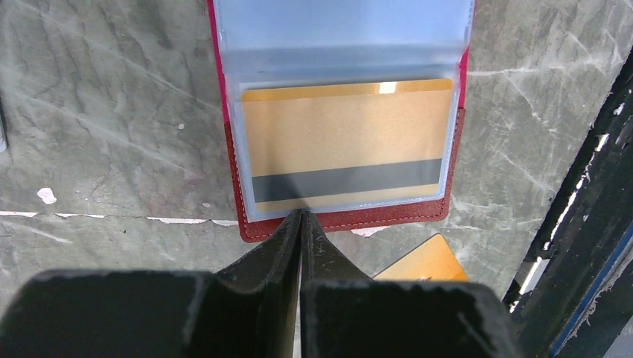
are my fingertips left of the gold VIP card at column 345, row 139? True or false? True
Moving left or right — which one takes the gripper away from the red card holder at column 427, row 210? left
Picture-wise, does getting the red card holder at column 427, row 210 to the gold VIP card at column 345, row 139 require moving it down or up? up
